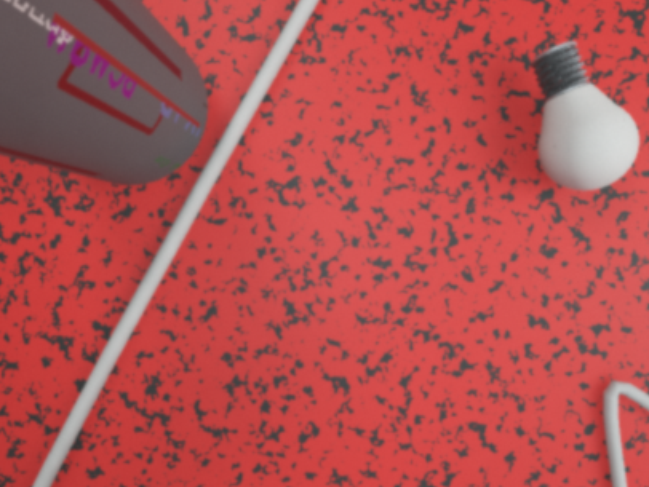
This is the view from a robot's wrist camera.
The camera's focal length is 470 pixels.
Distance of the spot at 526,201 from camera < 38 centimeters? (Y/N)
Y
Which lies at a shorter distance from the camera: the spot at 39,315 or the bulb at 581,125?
The bulb at 581,125
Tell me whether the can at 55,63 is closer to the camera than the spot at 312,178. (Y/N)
Y
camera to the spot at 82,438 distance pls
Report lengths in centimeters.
16.7 centimeters
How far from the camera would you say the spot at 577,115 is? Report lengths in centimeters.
13.3 centimeters
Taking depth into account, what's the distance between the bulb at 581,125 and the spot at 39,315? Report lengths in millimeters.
187 millimeters
